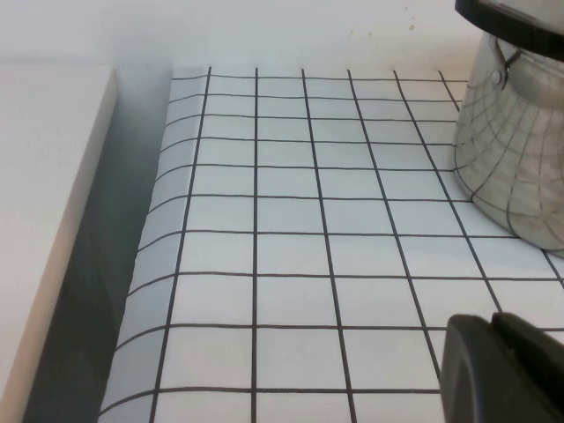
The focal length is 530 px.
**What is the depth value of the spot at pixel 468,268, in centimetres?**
35.4 cm

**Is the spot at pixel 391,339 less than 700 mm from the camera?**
Yep

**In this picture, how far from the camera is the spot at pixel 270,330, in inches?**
12.1 in

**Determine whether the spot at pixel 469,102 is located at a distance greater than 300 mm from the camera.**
Yep

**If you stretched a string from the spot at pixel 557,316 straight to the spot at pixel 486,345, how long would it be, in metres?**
0.267 m

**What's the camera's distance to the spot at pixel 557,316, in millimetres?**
324 mm

